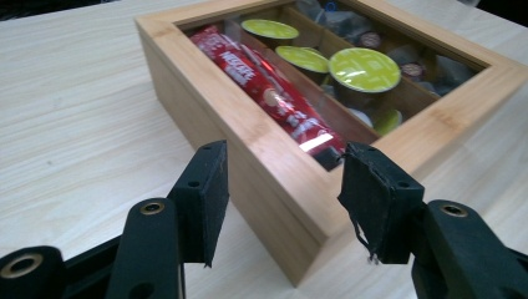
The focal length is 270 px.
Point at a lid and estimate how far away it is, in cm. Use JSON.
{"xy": [364, 69], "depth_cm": 20.6}
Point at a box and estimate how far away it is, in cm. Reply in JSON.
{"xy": [284, 189], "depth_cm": 12.8}
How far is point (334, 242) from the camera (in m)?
0.136
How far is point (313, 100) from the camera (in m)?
0.198
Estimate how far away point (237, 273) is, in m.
0.183
